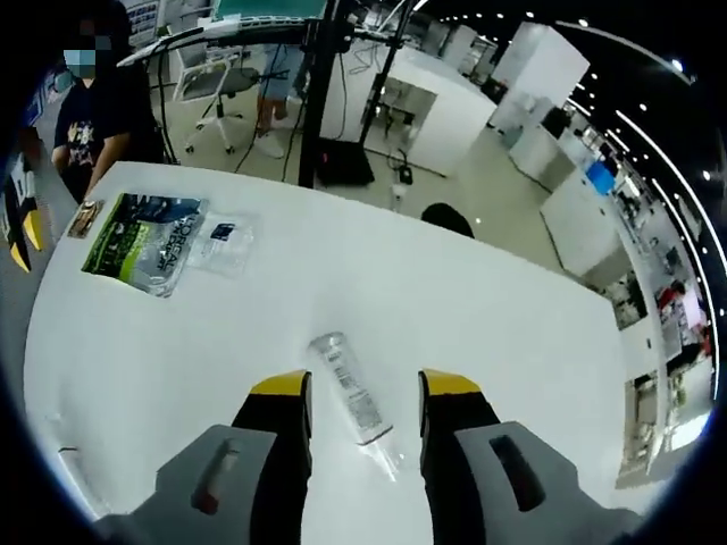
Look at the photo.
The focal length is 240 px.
How far is the point at (507, 245) to the table located at (477, 341), in centimetres? -> 162 cm.
Check which of the point at (230, 401) and the table located at (477, 341) is farther from the camera. -> The table located at (477, 341).
In this picture, how far from the camera is the point at (507, 245), in centimetres? -> 153 cm.
I want to know how far the point at (461, 231) is from the camera. Report lengths in centimetres. -> 103 cm.
How far is the point at (527, 312) from me, looking through this camera, in centimetres? -> 26 cm.
